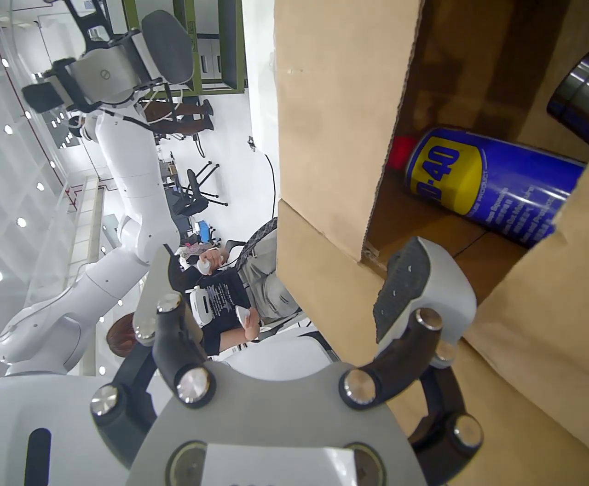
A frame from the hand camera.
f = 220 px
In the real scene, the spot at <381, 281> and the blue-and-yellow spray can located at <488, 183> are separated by 0.104m, point to point.
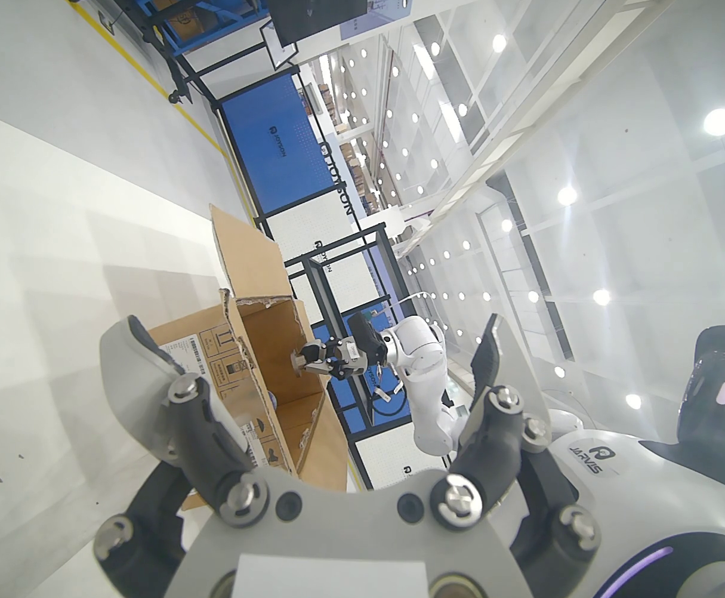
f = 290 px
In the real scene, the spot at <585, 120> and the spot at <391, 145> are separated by 3.268m, point to point.
